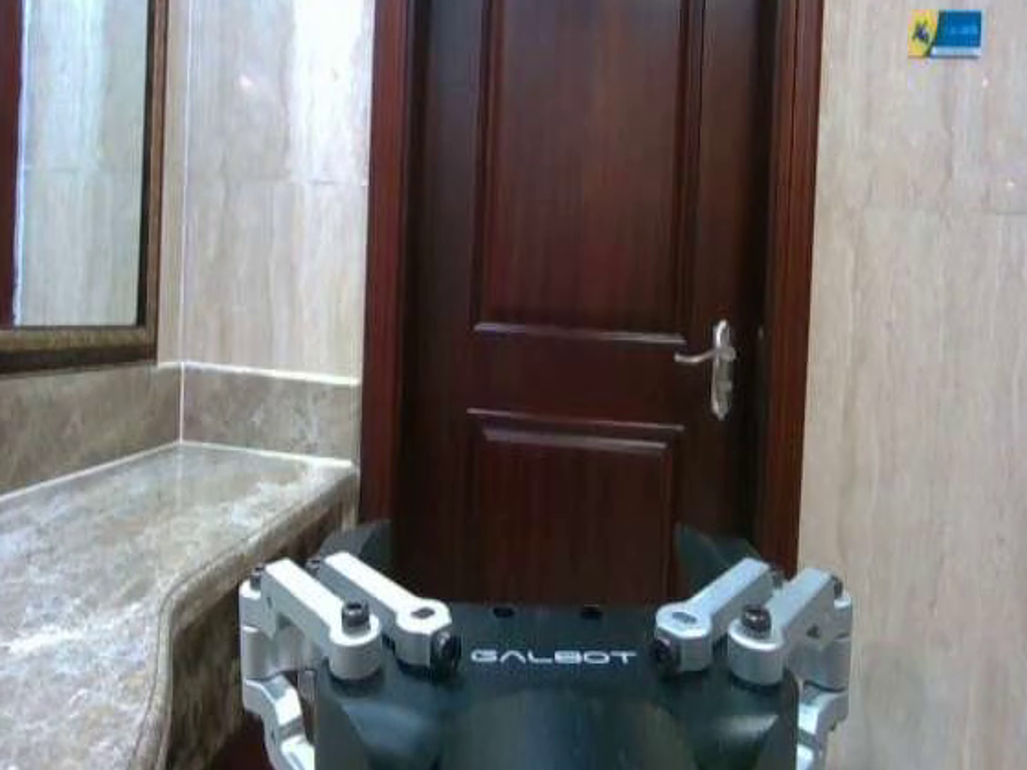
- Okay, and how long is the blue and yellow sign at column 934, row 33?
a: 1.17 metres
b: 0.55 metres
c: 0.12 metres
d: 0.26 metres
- c
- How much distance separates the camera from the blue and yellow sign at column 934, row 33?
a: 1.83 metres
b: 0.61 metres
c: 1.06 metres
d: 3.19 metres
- c
